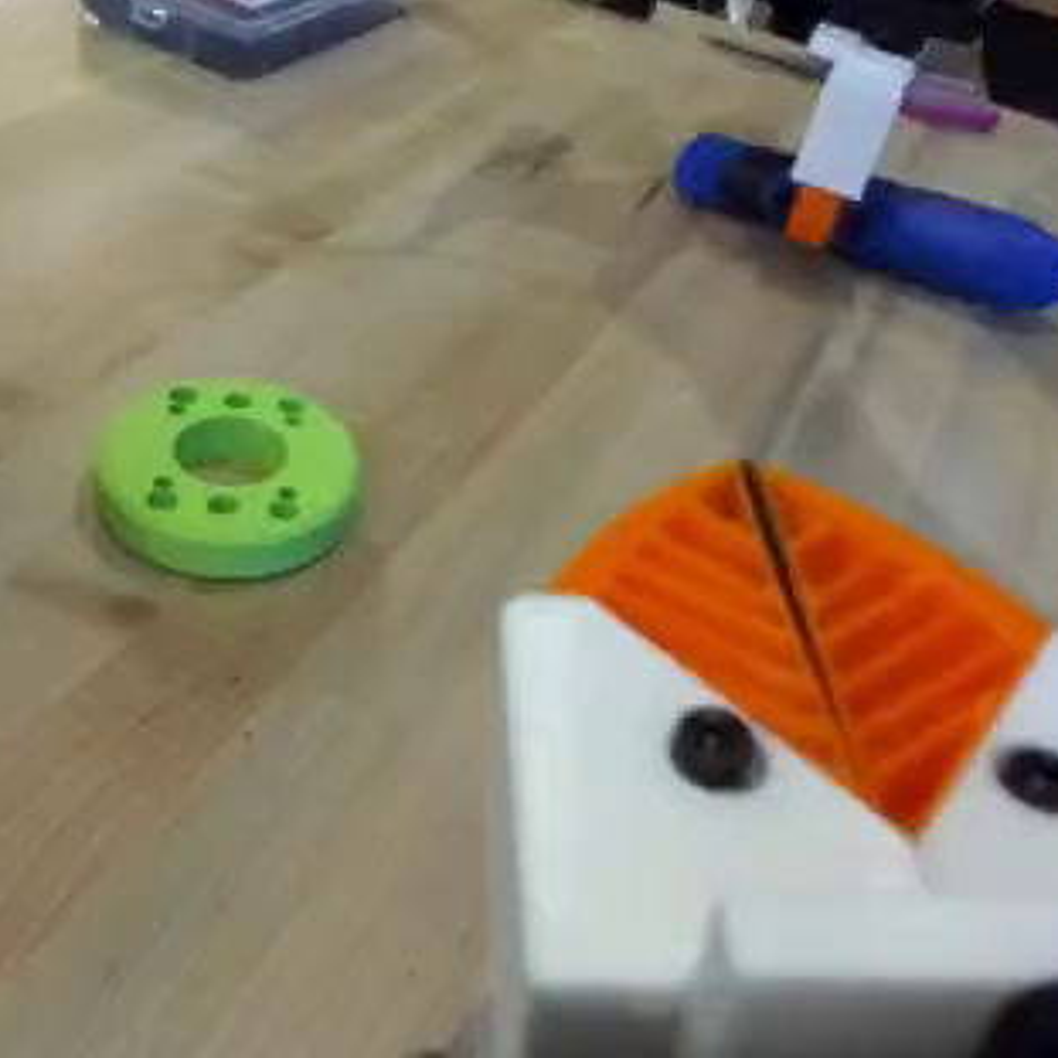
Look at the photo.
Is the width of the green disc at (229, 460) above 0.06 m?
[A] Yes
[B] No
A
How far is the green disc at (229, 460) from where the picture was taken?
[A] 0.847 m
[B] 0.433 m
B
